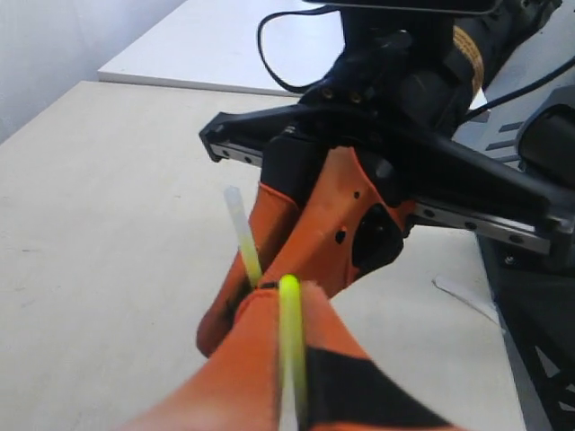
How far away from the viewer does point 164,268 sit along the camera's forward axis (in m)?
0.48

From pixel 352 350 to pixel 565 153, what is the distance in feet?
1.32

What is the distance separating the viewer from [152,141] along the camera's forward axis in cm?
67.3

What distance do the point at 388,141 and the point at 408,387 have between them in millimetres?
284

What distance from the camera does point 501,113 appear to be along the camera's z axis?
1512mm

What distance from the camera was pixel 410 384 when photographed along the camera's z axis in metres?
0.39

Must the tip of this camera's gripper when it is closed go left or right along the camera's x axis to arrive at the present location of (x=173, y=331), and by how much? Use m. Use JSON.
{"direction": "left", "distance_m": 0.107}

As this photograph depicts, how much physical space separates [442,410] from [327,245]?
0.28 meters

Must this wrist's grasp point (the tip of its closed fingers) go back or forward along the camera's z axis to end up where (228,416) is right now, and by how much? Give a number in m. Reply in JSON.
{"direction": "back", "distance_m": 0.059}

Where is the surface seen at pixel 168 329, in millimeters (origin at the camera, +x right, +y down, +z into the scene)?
(-111, 127, 418)

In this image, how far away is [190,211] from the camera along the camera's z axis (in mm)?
551

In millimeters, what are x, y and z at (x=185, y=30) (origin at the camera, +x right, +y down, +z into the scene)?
(-225, -370, 996)

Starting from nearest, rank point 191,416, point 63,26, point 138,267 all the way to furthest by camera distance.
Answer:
1. point 191,416
2. point 138,267
3. point 63,26

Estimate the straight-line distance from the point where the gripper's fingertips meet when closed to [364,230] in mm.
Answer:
69

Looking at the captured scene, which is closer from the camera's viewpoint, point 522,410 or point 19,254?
point 522,410

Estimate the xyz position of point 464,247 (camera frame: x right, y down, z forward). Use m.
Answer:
(0.210, 0.061, 0.522)

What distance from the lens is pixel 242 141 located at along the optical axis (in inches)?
9.18

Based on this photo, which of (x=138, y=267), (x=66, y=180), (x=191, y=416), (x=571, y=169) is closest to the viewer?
(x=191, y=416)

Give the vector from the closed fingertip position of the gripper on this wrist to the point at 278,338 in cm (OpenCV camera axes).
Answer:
(-0.3, -0.4, -3.2)

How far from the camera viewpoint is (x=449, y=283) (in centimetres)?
47.7

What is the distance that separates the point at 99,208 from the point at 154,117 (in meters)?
0.23

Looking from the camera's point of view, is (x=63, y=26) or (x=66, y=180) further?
(x=63, y=26)

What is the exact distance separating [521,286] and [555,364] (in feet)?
0.27

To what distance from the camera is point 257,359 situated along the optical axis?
3.09 inches

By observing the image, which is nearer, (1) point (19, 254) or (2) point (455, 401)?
(2) point (455, 401)

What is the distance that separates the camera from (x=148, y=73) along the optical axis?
2.677 ft

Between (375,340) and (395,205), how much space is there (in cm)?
27.5
